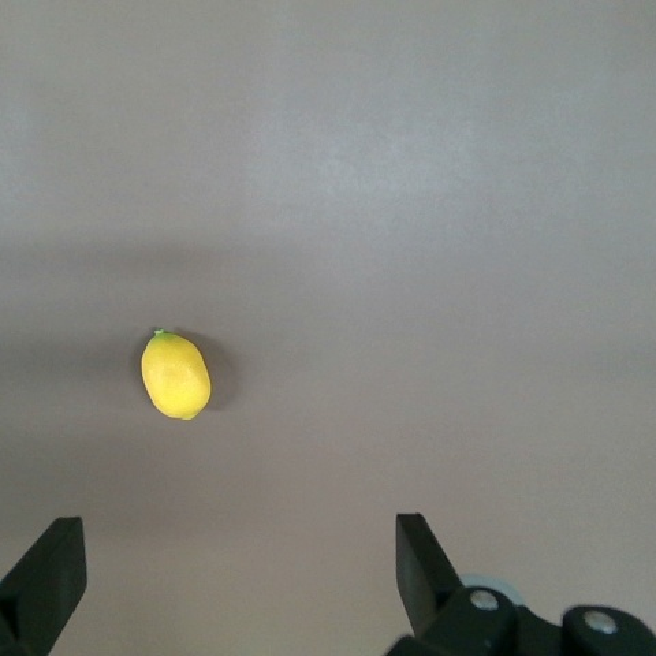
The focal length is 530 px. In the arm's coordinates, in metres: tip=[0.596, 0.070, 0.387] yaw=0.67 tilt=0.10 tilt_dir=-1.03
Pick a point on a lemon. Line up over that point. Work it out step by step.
Lemon: pixel (174, 368)
Going straight down, the gripper lands at: (267, 307)
Error right in the image: about -0.088 m
Error up in the image: about -0.048 m
Image right, in the arm's axes = (cos(yaw), sin(yaw)) = (cos(0.67), sin(0.67)) = (0.784, 0.621)
Image up, in the arm's axes = (-sin(yaw), cos(yaw)) = (-0.621, 0.784)
Move = error right * image right + error up * image up = -0.088 * (0.784, 0.621) + (-0.048) * (-0.621, 0.784) = (-0.039, -0.092) m
Goal = tip + move = (0.596, 0.070) + (-0.039, -0.092) = (0.557, -0.022) m
Distance to move = sqrt((-0.039)^2 + (-0.092)^2) = 0.100 m
Already lined up (within 0.02 m)? 0.100 >= 0.02, so no
